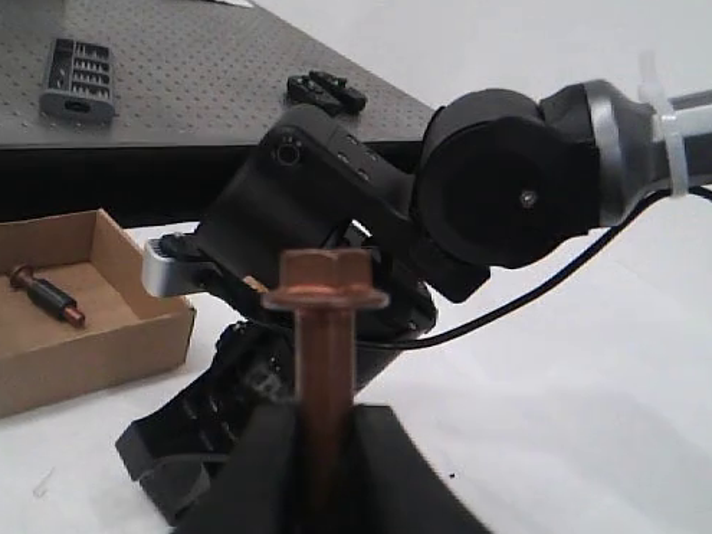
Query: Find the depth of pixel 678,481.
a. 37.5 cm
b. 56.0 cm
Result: b.
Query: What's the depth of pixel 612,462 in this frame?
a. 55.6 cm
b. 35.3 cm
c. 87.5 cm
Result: a.
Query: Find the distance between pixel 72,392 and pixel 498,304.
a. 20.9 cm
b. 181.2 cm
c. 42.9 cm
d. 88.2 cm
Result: c.
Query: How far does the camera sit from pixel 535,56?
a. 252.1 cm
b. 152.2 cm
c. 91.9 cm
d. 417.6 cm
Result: c.
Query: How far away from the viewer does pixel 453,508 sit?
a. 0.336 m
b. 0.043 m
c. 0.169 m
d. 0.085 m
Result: d.
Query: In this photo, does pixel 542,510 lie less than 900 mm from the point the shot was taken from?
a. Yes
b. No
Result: a.
